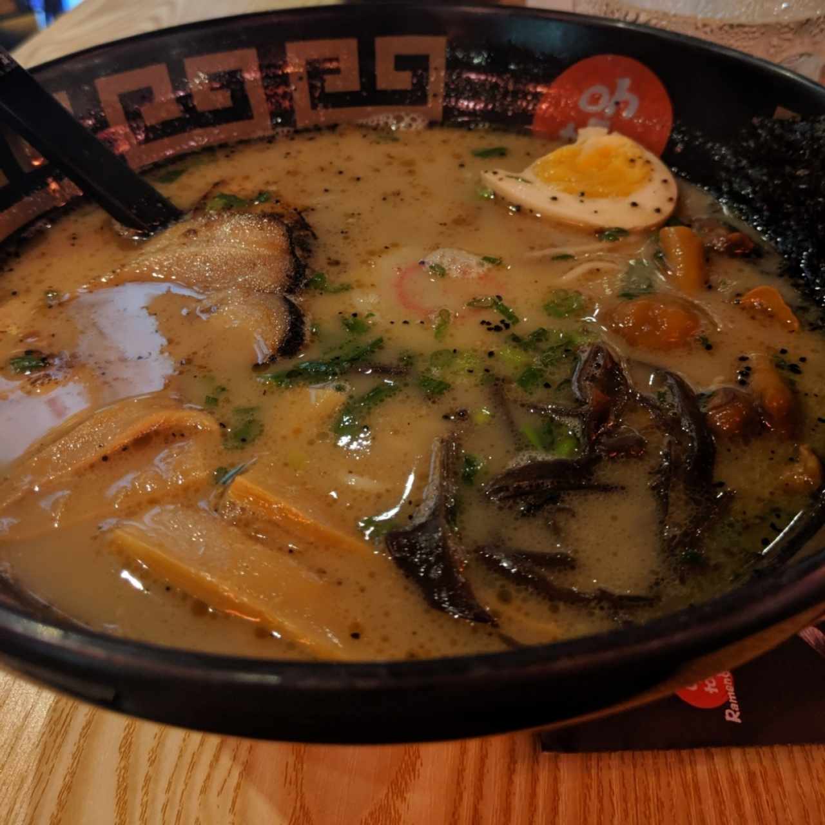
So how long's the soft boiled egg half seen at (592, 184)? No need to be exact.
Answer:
51 millimeters or so.
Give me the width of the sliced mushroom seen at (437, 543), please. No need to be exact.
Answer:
Around 14 millimeters, I'd say.
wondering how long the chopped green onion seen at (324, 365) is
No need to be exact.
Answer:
Around 29 millimeters long.
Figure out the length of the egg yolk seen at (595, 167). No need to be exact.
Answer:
It's about 31 millimeters long.
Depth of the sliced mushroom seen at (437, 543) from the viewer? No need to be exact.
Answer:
222 millimeters or so.
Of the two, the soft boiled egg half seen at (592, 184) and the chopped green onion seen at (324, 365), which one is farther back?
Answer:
The soft boiled egg half is the more distant one.
